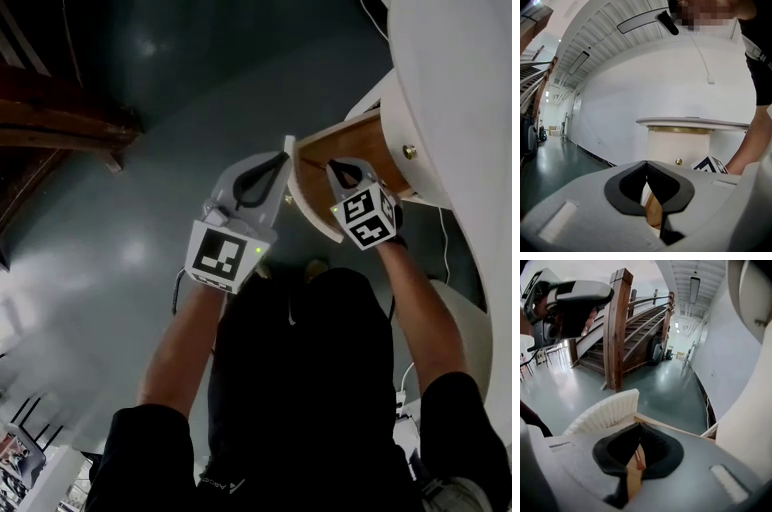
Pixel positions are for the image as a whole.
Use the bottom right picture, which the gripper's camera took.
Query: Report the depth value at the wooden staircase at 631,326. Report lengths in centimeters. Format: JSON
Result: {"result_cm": 180.4}
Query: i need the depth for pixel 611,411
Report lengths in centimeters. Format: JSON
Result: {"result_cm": 15.4}
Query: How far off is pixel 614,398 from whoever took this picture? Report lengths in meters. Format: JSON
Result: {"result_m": 0.153}
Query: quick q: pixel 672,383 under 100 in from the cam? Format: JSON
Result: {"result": true}
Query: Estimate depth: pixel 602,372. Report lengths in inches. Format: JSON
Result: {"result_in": 45.4}
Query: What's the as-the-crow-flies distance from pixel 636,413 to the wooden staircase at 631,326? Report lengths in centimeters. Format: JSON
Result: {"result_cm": 246.3}
